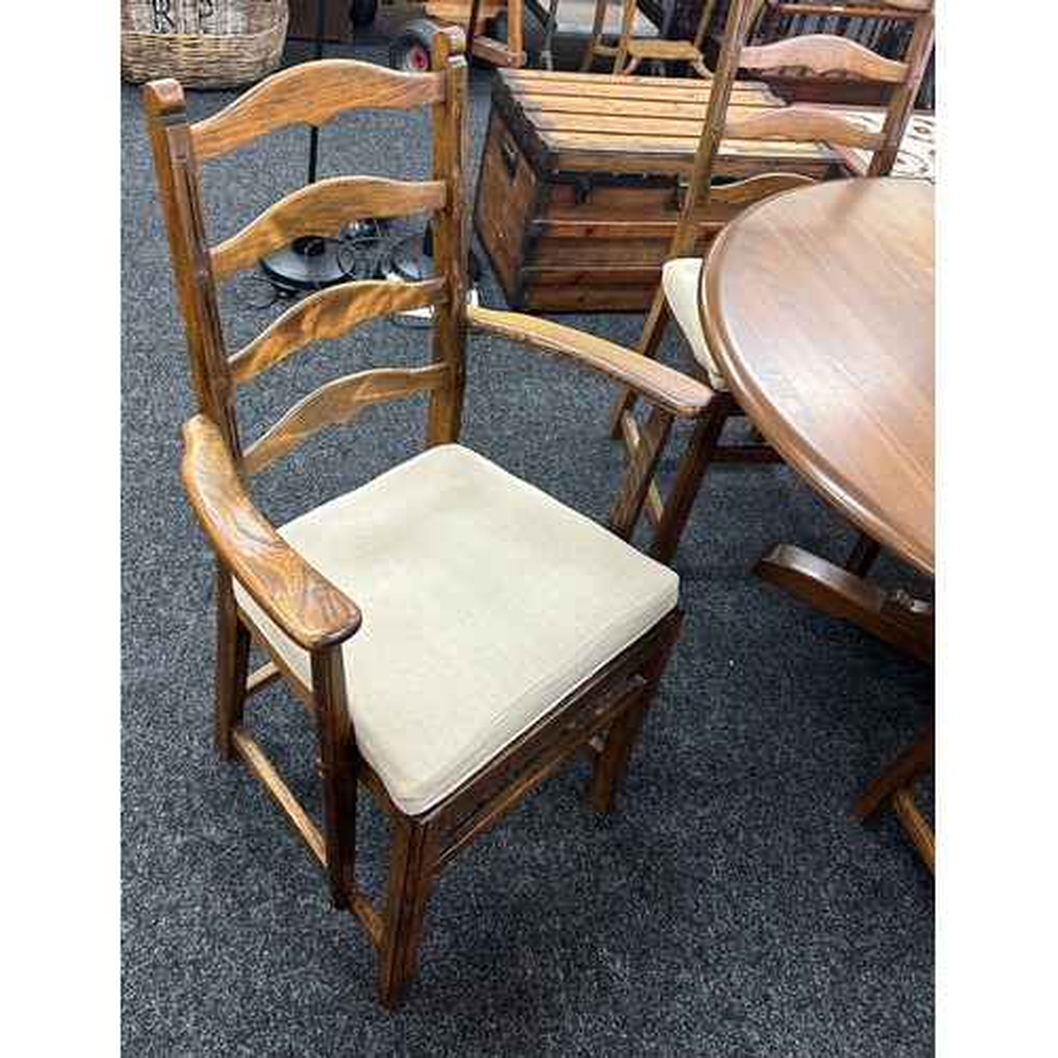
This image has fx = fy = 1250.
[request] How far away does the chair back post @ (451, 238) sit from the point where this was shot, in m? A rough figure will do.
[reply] 1.67 metres
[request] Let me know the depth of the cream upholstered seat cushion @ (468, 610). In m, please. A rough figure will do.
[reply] 1.56 metres
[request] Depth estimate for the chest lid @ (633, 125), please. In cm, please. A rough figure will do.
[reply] 284 centimetres
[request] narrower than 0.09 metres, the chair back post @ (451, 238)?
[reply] yes
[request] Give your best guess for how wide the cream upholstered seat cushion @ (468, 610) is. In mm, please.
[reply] 433 millimetres
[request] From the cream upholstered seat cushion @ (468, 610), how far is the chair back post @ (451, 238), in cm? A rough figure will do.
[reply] 50 centimetres
